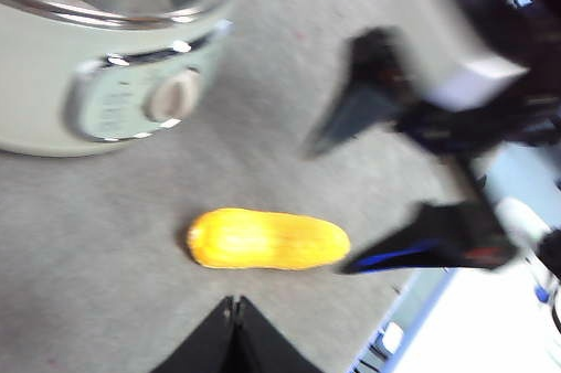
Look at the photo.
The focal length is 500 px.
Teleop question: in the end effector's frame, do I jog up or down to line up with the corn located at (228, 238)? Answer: down
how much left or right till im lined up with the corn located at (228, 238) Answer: left 0.5 cm
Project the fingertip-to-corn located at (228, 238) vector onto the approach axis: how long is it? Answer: approx. 20.7 cm
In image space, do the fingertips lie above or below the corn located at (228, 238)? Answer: below
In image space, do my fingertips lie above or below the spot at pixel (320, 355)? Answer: above
